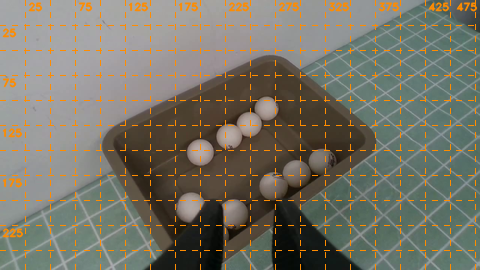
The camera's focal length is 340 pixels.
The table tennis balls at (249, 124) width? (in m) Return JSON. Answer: {"result_m": 0.04}
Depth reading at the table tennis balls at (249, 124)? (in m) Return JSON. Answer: {"result_m": 0.54}
